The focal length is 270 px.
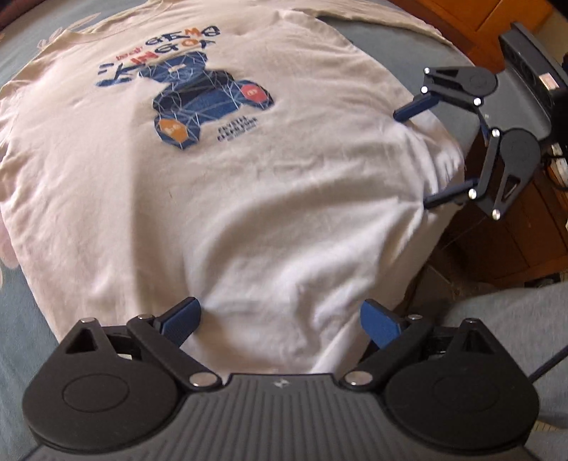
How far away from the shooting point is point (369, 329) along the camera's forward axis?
0.128m

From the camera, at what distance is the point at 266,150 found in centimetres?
18.8

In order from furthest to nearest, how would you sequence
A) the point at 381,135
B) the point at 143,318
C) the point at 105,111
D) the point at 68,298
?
the point at 381,135, the point at 105,111, the point at 68,298, the point at 143,318

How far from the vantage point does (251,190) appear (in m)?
0.175

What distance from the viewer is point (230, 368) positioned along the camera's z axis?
139mm

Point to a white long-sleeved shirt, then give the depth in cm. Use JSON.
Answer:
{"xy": [248, 194], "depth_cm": 17.3}

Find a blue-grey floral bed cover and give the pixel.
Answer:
[21,319]

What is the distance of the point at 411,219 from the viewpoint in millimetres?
200

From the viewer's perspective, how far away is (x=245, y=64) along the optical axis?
8.56 inches

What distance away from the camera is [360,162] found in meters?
0.208

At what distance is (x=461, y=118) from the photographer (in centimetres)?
29.5

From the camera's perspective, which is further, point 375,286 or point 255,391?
point 375,286

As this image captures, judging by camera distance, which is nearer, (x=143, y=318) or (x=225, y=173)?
(x=143, y=318)

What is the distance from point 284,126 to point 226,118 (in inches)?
1.86

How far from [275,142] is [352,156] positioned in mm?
65

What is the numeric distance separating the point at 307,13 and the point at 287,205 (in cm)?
31.5

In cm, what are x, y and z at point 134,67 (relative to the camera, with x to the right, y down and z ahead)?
(-14.4, -16.9, 18.9)

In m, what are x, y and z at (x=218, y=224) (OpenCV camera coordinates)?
(-0.039, -0.009, 0.162)

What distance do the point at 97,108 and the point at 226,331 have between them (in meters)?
0.212
